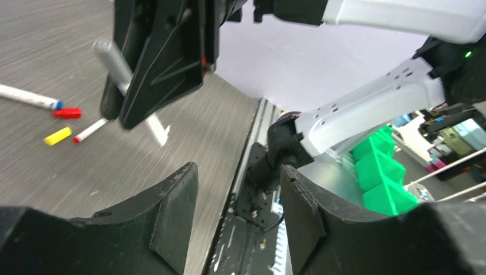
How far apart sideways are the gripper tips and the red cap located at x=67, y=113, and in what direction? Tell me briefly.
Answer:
Estimate: 252 mm to the left.
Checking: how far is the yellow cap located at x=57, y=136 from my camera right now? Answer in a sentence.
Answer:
Its depth is about 331 mm.
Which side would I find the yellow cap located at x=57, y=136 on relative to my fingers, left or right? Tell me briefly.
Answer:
Left, I think.
